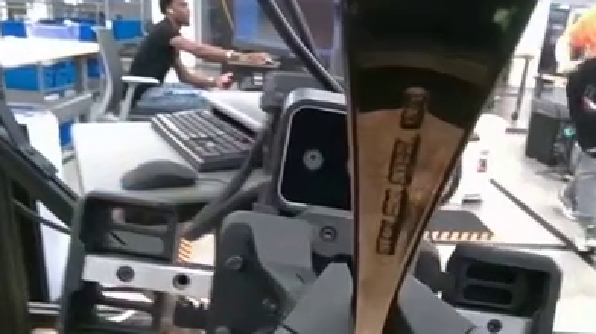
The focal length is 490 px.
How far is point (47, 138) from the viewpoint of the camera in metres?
1.110

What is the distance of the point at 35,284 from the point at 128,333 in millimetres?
375

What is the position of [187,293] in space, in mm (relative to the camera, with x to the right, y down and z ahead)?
(-39, 45, 175)

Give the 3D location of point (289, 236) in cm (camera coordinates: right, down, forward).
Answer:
(-0.3, 2.3, 16.6)

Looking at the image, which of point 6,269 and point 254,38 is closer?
point 6,269

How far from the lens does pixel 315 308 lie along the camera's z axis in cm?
8.0

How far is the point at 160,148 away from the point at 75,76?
1968mm

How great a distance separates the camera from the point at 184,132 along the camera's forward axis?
1.009 meters

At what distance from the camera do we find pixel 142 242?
0.605 ft

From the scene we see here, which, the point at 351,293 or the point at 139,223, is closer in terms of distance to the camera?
the point at 351,293

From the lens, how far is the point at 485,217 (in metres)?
3.238

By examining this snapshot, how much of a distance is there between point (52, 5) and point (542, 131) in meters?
3.932

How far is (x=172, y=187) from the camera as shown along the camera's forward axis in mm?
796

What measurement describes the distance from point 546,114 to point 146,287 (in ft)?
14.918

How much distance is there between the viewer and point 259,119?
999 mm

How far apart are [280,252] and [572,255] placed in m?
3.039

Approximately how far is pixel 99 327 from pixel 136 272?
0.094ft

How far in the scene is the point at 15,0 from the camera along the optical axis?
3.299m

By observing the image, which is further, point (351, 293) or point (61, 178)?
point (61, 178)

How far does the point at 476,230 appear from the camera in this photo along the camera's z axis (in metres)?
3.047

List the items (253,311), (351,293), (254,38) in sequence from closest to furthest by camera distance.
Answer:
(351,293) < (253,311) < (254,38)

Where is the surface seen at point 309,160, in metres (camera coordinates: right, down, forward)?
(0.005, -0.003, 0.204)

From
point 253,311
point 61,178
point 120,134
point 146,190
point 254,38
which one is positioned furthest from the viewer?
point 254,38
